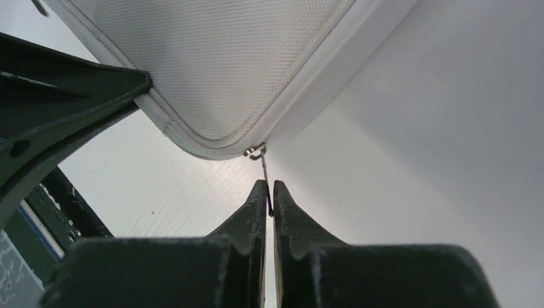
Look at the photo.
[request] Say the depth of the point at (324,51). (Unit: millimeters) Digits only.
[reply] 124
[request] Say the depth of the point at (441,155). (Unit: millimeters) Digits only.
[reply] 189
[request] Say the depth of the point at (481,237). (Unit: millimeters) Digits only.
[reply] 186
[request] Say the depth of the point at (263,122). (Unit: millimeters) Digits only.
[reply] 139
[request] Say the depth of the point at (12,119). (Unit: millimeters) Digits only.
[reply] 128
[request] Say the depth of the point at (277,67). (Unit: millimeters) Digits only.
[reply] 131
